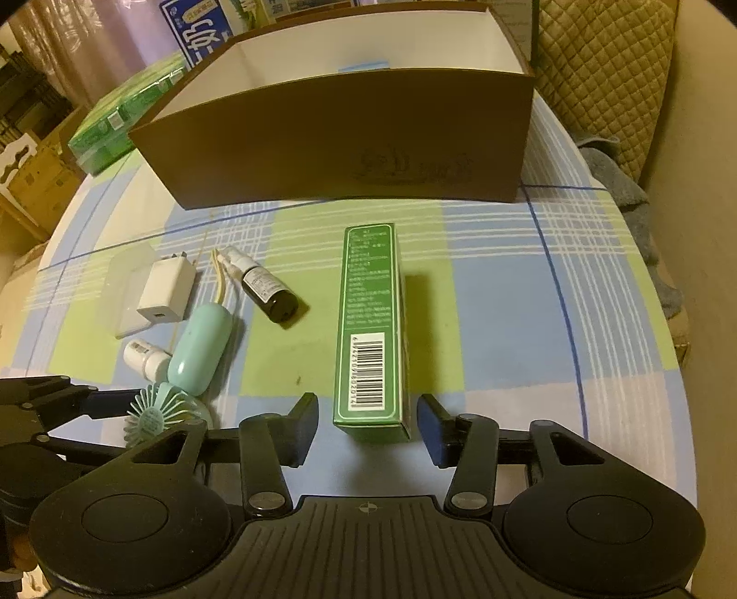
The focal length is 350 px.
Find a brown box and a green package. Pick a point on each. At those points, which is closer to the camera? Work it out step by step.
Brown box: at (293, 108), depth ≈ 20.6 cm
Green package: at (369, 408), depth ≈ 12.5 cm
Depths: 12.5 < 20.6
Closer: green package
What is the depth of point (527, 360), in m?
0.196
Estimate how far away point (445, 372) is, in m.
0.204
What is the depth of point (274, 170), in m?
0.267
